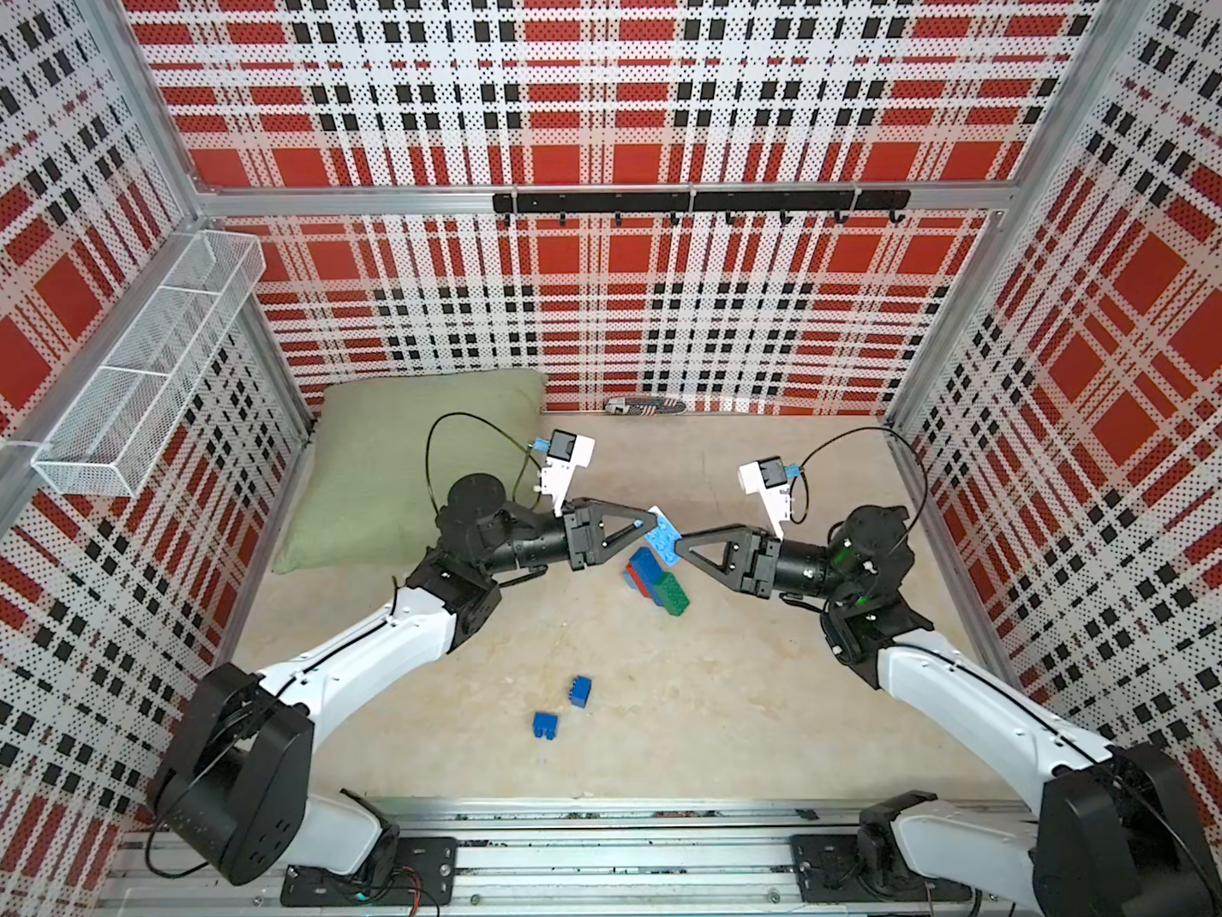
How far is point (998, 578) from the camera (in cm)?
99.8
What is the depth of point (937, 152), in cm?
88.7
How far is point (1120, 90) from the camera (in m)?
0.769
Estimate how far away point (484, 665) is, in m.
0.922
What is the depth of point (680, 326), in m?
1.138
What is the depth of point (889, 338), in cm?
114.0
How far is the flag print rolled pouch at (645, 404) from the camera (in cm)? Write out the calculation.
True size ≈ 15.7 cm
Endpoints: (605, 404), (685, 404)
Size in the image = 685 - 605 = 80 px
Focal length ≈ 630 px
Depth = focal length × true size / size in the image = 630 × 15.7 / 80 = 123.6 cm
